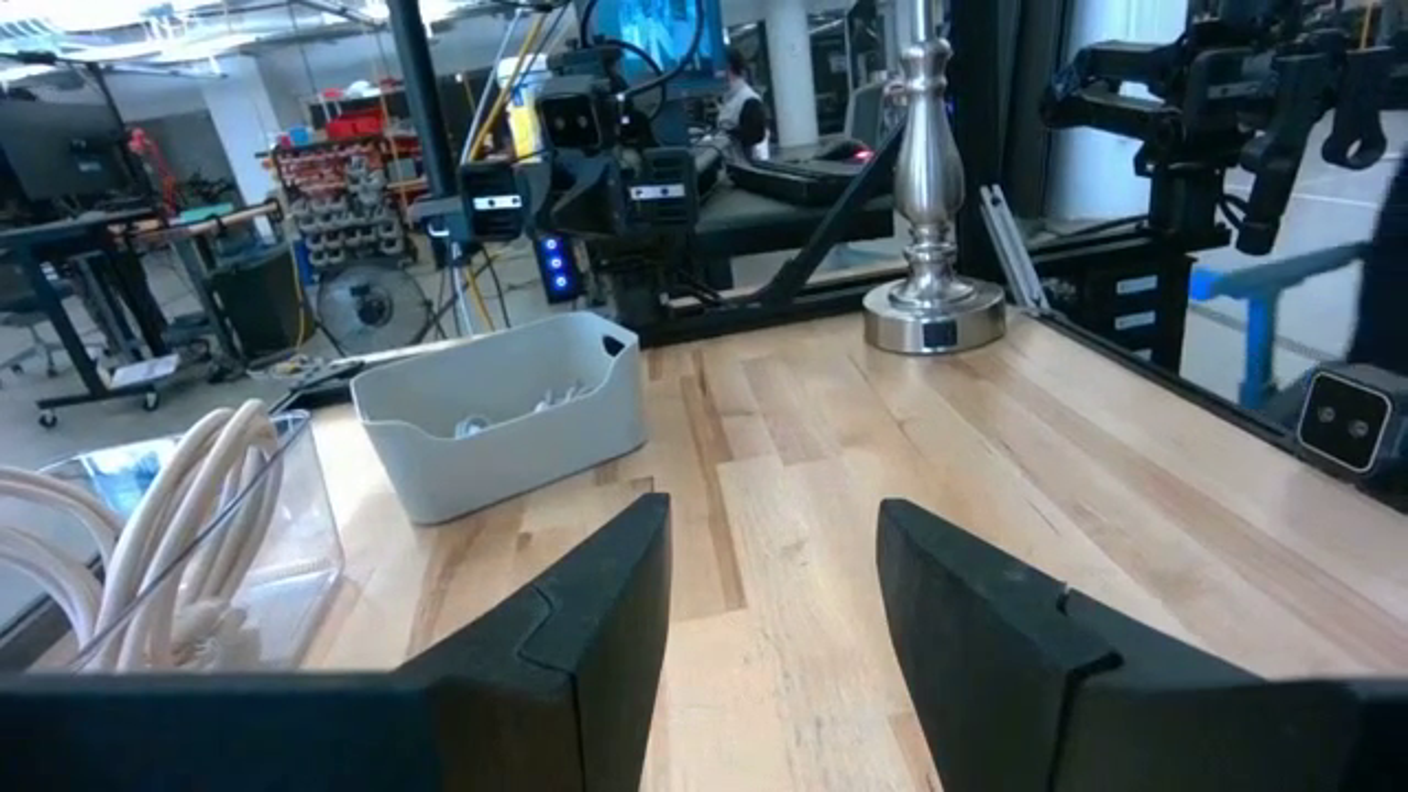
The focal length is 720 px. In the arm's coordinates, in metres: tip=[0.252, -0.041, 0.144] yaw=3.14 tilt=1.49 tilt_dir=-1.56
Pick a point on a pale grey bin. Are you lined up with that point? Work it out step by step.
Pale grey bin: pixel (487, 377)
Going straight down, the gripper lands: below the picture
Offset right in the picture ~ -0.176 m
Offset up in the picture ~ 0.344 m
Picture right, in the arm's axes = (cos(yaw), sin(yaw)) = (cos(3.14), sin(3.14)) = (-1.000, 0.002)
Picture up, in the arm's axes = (-sin(yaw), cos(yaw)) = (-0.002, -1.000)
Move = offset right * picture right + offset up * picture up = -0.176 * (-1.000, 0.002) + 0.344 * (-0.002, -1.000) = (0.175, -0.344) m
New position = tip + move = (0.252, -0.041) + (0.175, -0.344) = (0.427, -0.385) m
Distance to move = sqrt(0.175**2 + (-0.344)**2) = 0.386 m
Lined up (within 0.02 m)? 0.386 >= 0.02, so no
